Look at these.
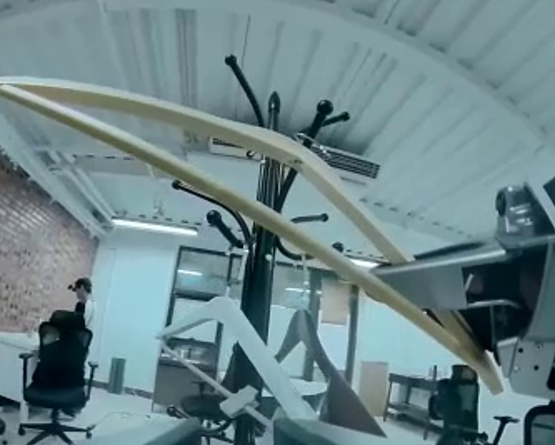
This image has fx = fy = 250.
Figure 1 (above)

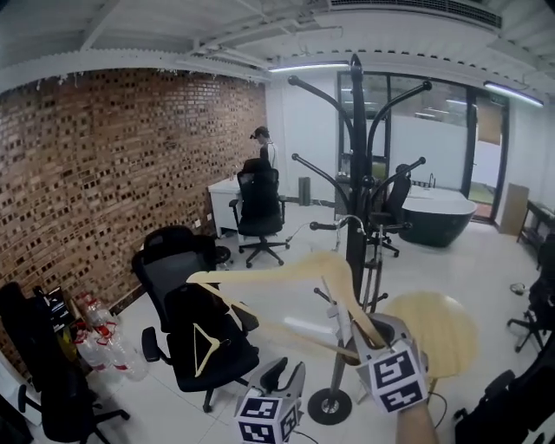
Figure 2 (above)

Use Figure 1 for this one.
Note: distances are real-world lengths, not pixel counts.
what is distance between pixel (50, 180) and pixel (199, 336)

387 cm

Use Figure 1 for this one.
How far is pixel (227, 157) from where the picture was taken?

262 cm

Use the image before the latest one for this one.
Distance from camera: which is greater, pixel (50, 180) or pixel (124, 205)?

Pixel (124, 205)

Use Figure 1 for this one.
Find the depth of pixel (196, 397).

256 cm

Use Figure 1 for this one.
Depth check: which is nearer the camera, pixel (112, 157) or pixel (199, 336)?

Pixel (112, 157)

